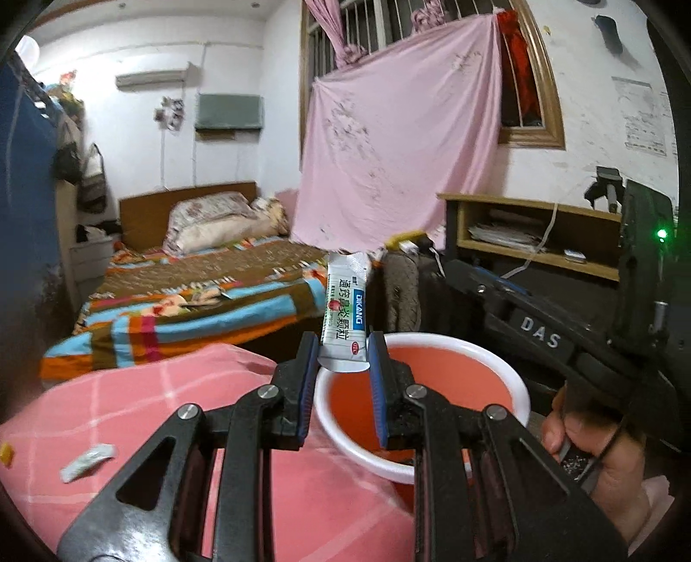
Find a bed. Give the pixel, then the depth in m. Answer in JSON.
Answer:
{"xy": [194, 294], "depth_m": 0.864}

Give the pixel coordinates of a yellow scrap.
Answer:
[5,454]

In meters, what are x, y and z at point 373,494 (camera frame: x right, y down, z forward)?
(0.024, 0.157, 0.142)

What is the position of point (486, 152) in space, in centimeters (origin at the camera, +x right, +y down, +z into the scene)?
(56.3, -47.6, 83.5)

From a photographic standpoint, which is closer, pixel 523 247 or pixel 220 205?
pixel 523 247

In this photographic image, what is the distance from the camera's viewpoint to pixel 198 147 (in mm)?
2127

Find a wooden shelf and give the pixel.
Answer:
(540, 233)

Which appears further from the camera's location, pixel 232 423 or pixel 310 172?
pixel 310 172

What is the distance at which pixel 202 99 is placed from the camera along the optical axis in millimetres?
1933

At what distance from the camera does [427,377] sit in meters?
0.408

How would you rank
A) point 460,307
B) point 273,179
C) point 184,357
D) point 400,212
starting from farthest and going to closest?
point 273,179 > point 400,212 > point 460,307 > point 184,357

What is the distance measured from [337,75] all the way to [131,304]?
1773 mm

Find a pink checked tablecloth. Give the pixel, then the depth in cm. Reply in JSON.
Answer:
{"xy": [147, 403], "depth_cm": 19.4}

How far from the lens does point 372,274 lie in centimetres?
93.4

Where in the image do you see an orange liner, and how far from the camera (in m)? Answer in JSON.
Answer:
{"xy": [497, 376], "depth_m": 0.317}

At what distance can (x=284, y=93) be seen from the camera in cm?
196.8

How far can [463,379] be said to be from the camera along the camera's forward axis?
37.2 cm

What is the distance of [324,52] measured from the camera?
1.496m

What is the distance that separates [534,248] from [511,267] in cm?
8.4

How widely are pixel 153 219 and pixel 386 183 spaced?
2.033 metres

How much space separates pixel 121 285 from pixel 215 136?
189.4 centimetres

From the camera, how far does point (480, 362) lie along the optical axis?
0.356 meters
